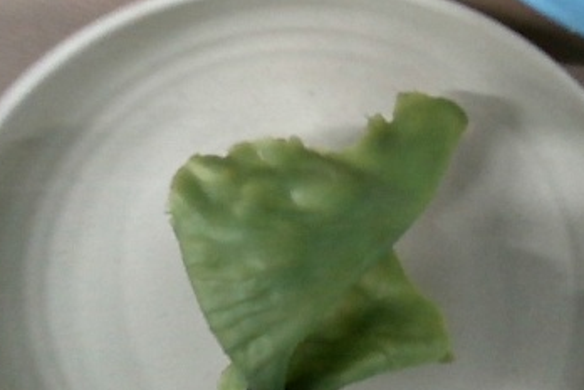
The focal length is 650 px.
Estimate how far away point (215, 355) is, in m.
0.192
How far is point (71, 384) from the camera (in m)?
0.192
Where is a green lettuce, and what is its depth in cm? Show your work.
Location: (287, 227)
Edge pixels: (312, 150), (379, 373)
Apparent size = sqrt((379 - 312)**2 + (373 - 150)**2) = 233 px
Physical size ~ 5.2 cm
Depth = focal length * physical size / apparent size = 650 * 5.2 / 233 = 14.5 cm
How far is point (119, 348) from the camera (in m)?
0.192
